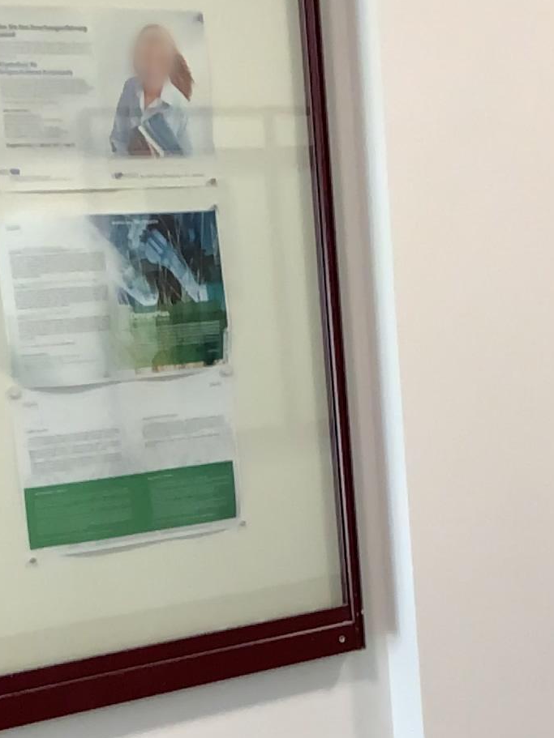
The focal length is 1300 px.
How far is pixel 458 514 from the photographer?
2552mm

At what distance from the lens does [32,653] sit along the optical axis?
2.25 meters

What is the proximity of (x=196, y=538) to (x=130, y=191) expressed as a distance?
0.63 meters

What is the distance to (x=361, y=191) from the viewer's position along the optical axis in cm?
250

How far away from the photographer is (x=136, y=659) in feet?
7.58

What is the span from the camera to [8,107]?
2.21 metres

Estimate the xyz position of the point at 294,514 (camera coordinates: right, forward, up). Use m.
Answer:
(0.03, 2.49, -0.28)

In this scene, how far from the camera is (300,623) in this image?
2.47m

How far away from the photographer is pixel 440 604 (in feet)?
8.27

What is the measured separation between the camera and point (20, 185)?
2.22m

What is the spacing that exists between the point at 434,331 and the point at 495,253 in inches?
8.3

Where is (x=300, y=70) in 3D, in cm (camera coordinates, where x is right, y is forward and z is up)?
(4, 249, 55)

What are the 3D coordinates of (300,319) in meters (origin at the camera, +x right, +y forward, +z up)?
(0.04, 2.48, 0.09)

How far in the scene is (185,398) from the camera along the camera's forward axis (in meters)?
2.37
